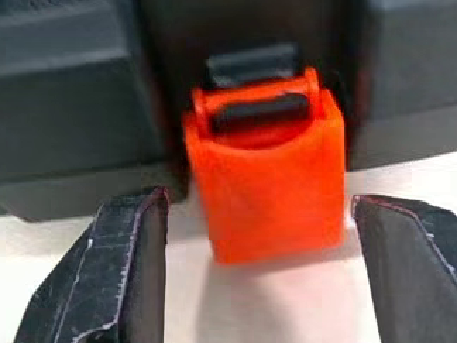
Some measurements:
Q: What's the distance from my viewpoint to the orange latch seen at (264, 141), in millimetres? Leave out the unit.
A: 99
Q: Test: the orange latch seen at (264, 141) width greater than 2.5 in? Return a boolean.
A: False
